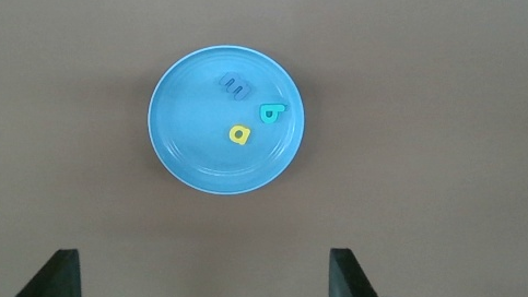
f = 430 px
The blue plate is approximately 8 inches in width.
The camera is separated from the blue plate by 22 inches.
